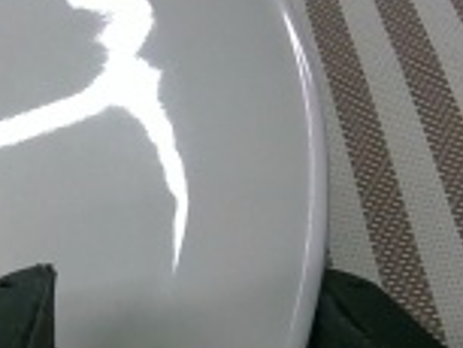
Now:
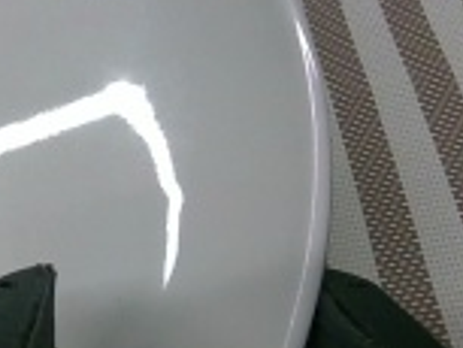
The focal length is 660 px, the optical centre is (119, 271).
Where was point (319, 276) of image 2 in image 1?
on the gripper
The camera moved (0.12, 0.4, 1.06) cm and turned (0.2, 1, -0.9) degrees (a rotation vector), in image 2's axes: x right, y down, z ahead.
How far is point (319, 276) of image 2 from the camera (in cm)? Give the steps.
Match in image 1: it moves with the camera, so can't triangulate
Depth ≈ 8.3 cm
